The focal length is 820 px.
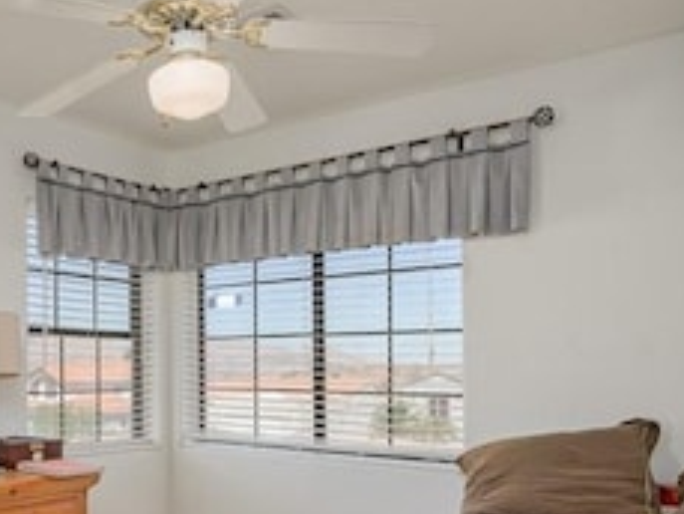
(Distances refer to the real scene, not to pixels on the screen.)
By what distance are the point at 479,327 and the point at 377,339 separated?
1.64 feet

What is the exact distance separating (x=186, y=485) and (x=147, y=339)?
2.69ft

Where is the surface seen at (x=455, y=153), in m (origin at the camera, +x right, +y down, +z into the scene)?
(0.42, -0.40, 3.73)

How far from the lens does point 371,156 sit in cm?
390

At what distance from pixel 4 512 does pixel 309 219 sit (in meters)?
1.98

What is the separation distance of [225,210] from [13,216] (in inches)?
43.7

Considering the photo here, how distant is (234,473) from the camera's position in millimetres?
4094

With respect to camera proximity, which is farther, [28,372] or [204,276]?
[204,276]

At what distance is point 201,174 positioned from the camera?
4434mm

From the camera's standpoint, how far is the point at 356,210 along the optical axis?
12.9 feet

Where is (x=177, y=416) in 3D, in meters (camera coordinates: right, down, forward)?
(-0.90, 0.87, 4.29)

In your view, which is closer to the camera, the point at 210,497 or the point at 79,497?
the point at 79,497

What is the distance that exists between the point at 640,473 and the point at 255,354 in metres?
1.91

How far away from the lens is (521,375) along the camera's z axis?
3572 millimetres

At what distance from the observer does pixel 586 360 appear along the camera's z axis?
3.47 meters

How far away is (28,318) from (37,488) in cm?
102

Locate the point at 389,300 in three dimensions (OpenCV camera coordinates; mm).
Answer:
(184, 222, 3977)

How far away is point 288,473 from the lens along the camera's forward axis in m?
3.97

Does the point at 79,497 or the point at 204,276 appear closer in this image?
the point at 79,497

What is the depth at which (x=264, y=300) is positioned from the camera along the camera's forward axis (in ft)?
14.0

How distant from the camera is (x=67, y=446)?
3727 mm
